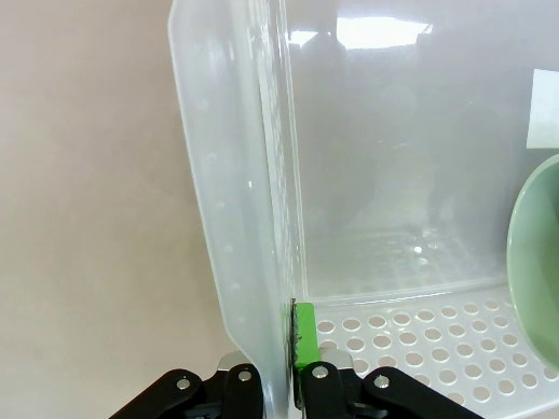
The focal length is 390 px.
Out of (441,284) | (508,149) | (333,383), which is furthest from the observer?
(441,284)

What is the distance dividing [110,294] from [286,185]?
11.6 centimetres

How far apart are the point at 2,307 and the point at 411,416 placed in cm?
25.7

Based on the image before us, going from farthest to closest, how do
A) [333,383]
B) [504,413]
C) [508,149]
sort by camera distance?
[508,149], [504,413], [333,383]

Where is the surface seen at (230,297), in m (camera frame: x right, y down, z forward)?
(-0.012, 0.021, 0.090)

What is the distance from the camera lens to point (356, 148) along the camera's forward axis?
162 millimetres

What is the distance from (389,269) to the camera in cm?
18.9

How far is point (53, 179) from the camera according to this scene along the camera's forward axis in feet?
0.558

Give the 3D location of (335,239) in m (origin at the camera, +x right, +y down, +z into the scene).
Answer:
(0.026, 0.014, 0.184)

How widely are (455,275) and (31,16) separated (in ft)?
0.801

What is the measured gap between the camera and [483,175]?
0.544 ft

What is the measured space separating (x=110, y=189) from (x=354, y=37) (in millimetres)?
127

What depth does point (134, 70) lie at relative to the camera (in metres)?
0.147

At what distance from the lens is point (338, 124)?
158 mm

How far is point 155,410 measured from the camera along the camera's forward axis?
82mm

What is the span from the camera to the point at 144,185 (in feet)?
0.558

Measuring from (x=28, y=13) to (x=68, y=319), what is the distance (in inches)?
6.89

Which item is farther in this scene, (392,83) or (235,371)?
(392,83)

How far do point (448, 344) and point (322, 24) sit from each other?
0.495 feet

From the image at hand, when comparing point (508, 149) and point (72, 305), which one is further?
point (72, 305)

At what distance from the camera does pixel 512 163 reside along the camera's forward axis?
164 mm

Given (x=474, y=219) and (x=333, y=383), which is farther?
(x=474, y=219)

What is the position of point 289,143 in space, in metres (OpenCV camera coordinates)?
(0.004, -0.028, 0.163)
